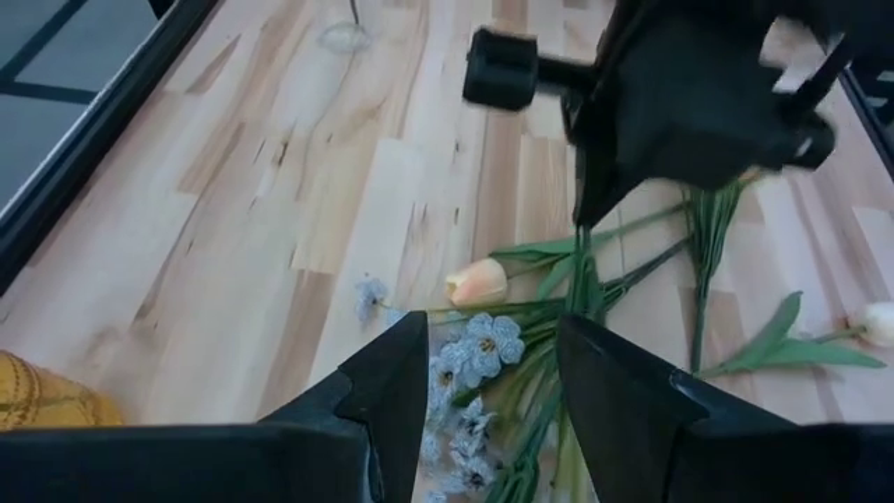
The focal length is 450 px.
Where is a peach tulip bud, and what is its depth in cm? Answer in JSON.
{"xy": [479, 284], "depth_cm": 31.8}
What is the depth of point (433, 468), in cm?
27.9
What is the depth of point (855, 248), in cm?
39.2
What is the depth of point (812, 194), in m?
0.421
